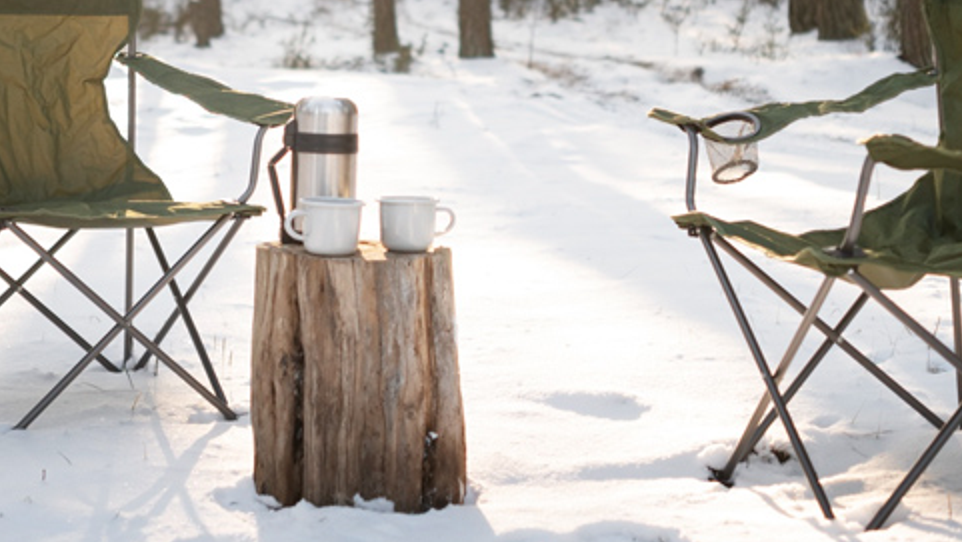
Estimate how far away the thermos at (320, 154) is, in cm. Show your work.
Opposite edges: (320, 96), (320, 197)
Physical span across the line of sight ≈ 18.2 cm
Apparent span = 197 − 96 = 101 px
Focal length ≈ 1220 px
Distance from the camera = focal length × physical span / apparent span = 1220 × 18.2 / 101 = 219.8 cm
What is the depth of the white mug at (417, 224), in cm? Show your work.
Opposite edges: (379, 224), (456, 224)
Physical span across the line of sight ≈ 12.9 cm
Apparent span = 456 − 379 = 77 px
Distance from the camera = focal length × physical span / apparent span = 1220 × 12.9 / 77 = 204.4 cm
